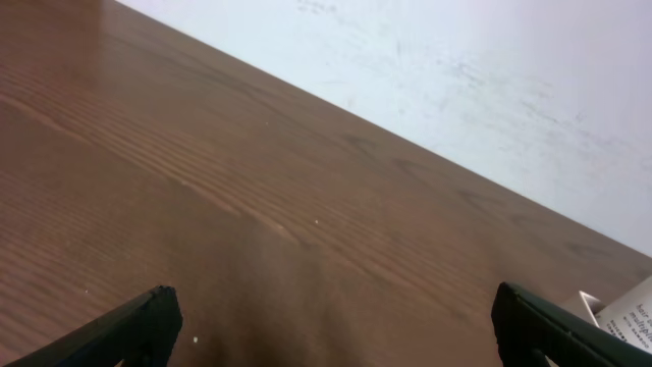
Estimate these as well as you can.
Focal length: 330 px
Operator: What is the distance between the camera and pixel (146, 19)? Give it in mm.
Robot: 595 millimetres
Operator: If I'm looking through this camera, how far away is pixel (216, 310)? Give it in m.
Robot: 0.238 metres
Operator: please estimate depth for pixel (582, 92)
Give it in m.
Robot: 0.503 metres
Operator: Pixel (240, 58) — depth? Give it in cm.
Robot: 60.6 centimetres
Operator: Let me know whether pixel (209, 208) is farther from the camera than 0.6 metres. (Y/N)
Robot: N
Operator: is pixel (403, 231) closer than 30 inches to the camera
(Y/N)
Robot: Y
